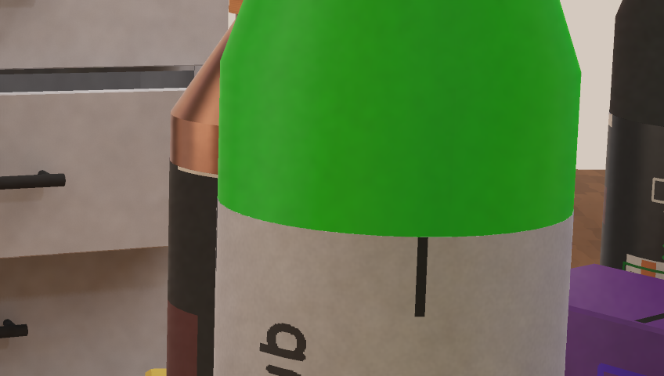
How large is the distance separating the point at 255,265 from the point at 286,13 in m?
0.040

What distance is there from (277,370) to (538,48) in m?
0.065

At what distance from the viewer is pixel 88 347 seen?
5.283 ft

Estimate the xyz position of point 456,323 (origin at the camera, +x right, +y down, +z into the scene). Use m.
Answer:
(0.019, 0.021, 0.256)

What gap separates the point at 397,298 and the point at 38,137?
3.972 ft

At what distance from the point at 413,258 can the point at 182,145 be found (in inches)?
9.52

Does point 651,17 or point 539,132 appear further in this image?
point 651,17

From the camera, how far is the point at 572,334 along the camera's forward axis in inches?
13.01

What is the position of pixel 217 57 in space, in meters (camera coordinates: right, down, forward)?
(-0.034, -0.038, 0.490)

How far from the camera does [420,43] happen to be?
250 millimetres

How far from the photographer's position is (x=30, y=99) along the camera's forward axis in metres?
1.426

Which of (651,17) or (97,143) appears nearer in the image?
(651,17)

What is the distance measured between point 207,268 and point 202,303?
0.011 meters

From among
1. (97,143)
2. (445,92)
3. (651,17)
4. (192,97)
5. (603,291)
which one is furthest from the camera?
(97,143)

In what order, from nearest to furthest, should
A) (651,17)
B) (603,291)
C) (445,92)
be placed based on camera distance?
(445,92) < (603,291) < (651,17)

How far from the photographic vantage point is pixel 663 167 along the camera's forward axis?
385 millimetres

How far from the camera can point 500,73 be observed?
0.828ft

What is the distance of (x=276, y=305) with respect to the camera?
0.261 metres

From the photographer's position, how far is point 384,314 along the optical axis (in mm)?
255

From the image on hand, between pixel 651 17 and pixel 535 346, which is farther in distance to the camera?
pixel 651 17

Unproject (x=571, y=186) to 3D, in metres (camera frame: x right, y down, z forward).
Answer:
(0.039, 0.000, 0.272)

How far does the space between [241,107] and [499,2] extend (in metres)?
0.044

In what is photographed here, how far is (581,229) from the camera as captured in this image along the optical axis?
4188 millimetres
